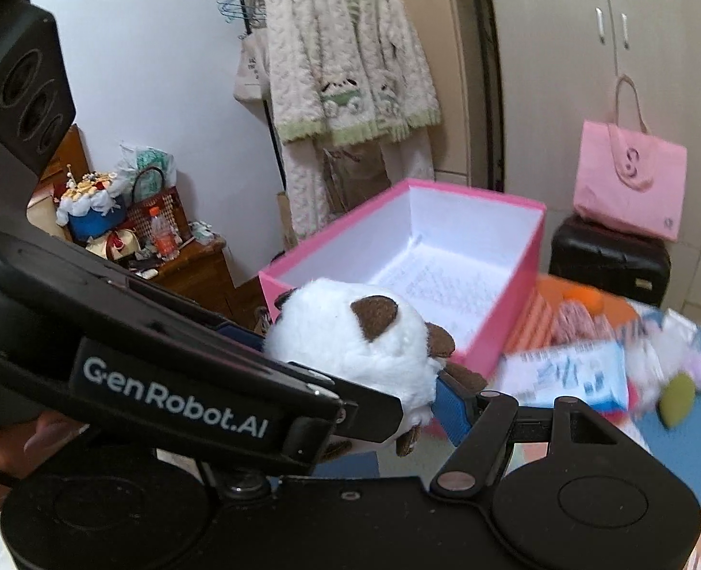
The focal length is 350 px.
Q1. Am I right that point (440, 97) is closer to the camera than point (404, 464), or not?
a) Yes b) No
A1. b

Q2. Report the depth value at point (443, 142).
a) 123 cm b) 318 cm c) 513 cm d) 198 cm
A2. a

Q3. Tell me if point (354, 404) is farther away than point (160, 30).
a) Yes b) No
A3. b

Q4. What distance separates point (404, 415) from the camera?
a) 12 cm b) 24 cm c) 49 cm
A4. a

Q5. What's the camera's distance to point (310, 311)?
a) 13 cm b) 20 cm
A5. a

